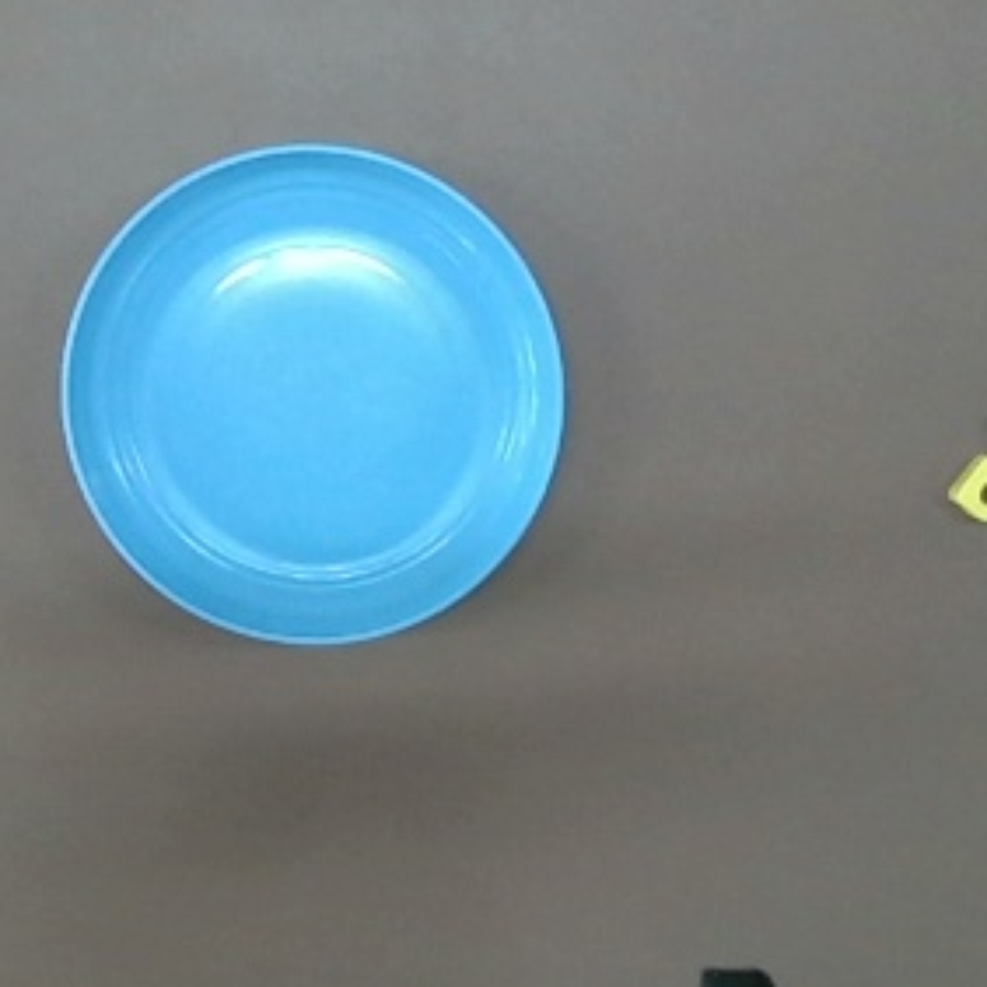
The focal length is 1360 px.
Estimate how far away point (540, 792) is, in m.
0.588
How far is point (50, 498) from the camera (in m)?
0.566
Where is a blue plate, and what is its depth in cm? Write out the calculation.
Pixel: (313, 376)
Edges: (135, 217), (489, 571)
Size in the image = sqrt((489 - 135)^2 + (571 - 217)^2) = 501 px
Actual size ≈ 19.7 cm
Distance from the camera = focal length * actual size / size in the image = 1360 * 19.7 / 501 = 53.5 cm
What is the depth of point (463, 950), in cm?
59.9
